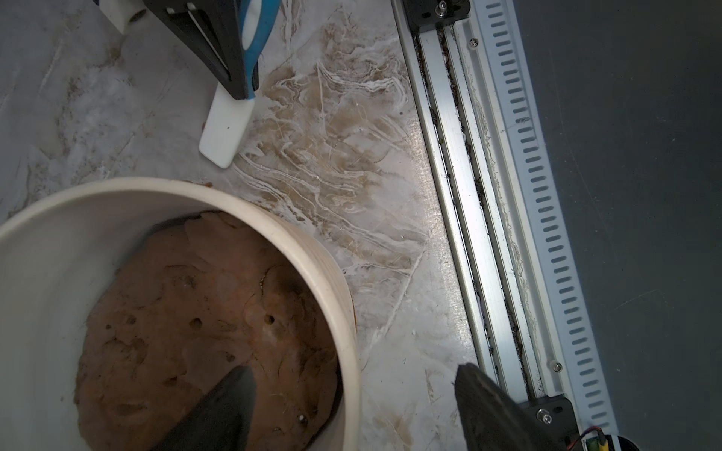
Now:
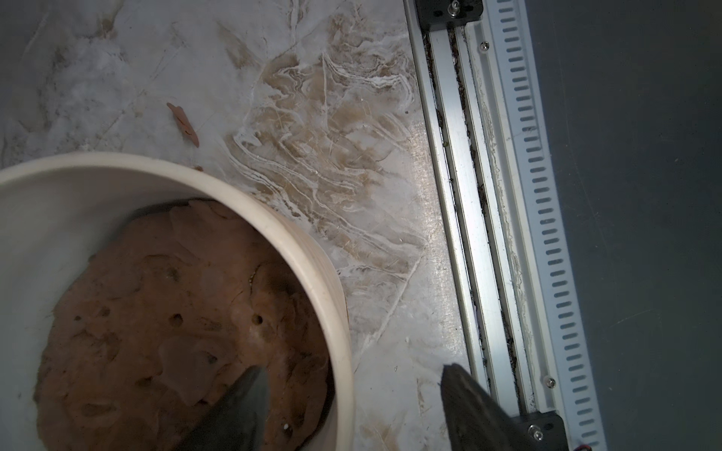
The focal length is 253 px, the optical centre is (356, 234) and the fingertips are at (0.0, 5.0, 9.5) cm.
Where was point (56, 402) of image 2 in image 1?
[94, 403]
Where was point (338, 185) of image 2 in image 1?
[339, 188]
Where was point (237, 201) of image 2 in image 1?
[243, 211]
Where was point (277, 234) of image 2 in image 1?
[282, 240]
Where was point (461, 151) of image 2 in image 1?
[456, 146]
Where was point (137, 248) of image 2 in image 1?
[157, 260]
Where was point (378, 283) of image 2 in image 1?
[383, 280]
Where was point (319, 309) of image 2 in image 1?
[324, 305]
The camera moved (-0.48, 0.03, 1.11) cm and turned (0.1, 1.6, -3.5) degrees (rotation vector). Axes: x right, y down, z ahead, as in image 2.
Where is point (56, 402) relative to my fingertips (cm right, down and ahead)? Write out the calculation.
In image 1: (94, 403)
Lens distortion: small, but non-square pixels can throw off triangulation
Estimated depth ~ 15.3 cm
Right of the camera ~ -18.2 cm
Down from the camera ~ 9.5 cm
Offset = (right, down, depth) - fingertips = (-18.2, 9.5, 15.3) - (0.0, 5.0, 9.5) = (-18.2, 4.5, 5.8) cm
Would the fingertips close on that exact spot? no
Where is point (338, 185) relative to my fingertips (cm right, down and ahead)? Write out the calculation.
In image 1: (339, 188)
Lens distortion: small
Without the rotation = (339, 188) rotated by (-0.1, -1.6, 3.5) degrees = (335, 187)
Shift in x = 335 - 338 = -3 px, too small to triangulate
Estimated depth ~ 27.7 cm
Right of the camera ~ -2.0 cm
Down from the camera ~ -5.0 cm
Offset = (right, down, depth) - fingertips = (-2.0, -5.0, 27.7) - (0.0, 5.0, 9.5) = (-2.0, -10.0, 18.2) cm
Would the fingertips close on that exact spot? no
